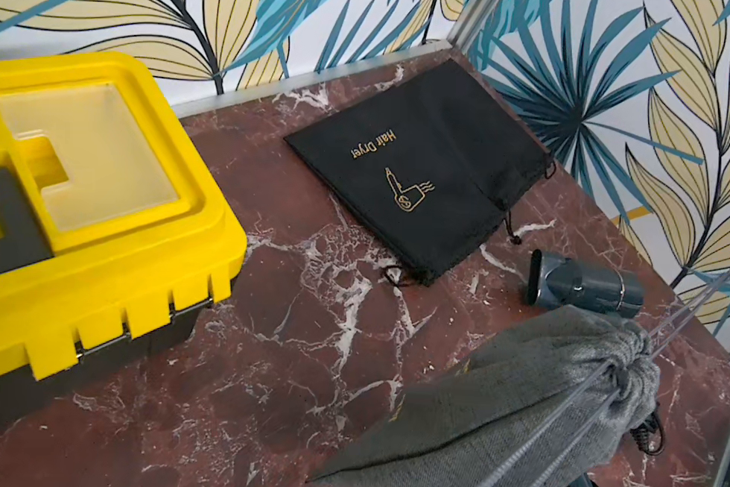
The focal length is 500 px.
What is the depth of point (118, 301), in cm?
28.3
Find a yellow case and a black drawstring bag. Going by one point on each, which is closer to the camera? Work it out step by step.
Yellow case: at (144, 237), depth ≈ 28.6 cm
Black drawstring bag: at (427, 159), depth ≈ 70.5 cm
Depths: 28.6 < 70.5
Closer to the camera: yellow case
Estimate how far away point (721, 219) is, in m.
0.79
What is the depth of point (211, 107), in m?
0.62
